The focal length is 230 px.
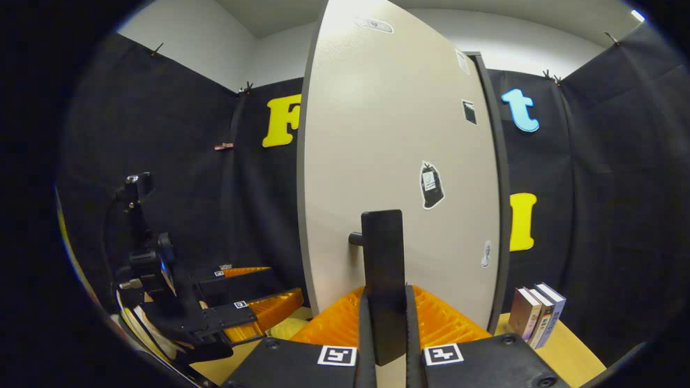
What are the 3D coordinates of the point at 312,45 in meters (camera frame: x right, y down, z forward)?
(-0.033, -0.135, 0.144)

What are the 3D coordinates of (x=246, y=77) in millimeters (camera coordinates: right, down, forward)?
(-823, -996, 1415)

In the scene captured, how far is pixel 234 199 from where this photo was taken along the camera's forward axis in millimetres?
1060

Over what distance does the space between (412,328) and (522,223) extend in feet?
3.318

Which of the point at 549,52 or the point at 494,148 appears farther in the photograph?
the point at 549,52

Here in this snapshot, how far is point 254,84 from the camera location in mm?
1357

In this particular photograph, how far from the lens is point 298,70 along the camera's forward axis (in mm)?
1269

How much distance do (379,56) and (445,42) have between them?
0.227 m

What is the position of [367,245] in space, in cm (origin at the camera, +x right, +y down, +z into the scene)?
(1.2, 3.4, 12.7)

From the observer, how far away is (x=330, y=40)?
14.9cm

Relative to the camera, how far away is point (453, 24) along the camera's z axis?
100.5 cm

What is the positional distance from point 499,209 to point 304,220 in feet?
1.149

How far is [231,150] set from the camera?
1097 millimetres

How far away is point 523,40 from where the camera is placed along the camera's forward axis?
823mm

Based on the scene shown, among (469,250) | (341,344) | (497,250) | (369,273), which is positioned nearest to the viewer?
(341,344)

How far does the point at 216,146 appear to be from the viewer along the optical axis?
3.469 ft

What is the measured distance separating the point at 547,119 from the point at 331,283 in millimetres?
1246

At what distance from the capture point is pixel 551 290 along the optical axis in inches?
14.81

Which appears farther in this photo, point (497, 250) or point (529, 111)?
point (529, 111)

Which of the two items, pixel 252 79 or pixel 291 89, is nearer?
pixel 291 89

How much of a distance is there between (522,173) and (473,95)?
738mm

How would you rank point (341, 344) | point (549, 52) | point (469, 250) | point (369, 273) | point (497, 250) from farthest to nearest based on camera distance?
point (549, 52) → point (497, 250) → point (469, 250) → point (369, 273) → point (341, 344)

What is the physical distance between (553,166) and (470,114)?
2.884 ft
